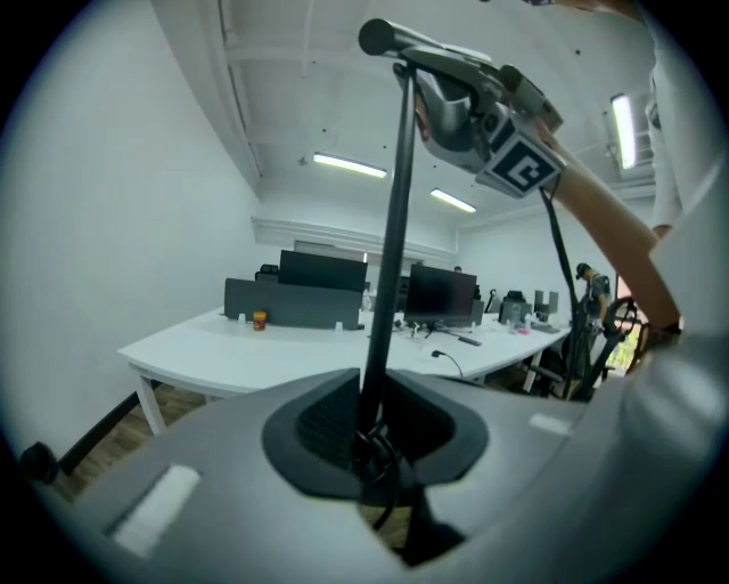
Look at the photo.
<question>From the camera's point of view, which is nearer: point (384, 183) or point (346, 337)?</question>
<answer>point (346, 337)</answer>
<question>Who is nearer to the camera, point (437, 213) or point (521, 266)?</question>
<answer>point (521, 266)</answer>
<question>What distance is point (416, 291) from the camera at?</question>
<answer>1.05 m</answer>
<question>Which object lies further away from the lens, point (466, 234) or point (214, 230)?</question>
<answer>point (466, 234)</answer>
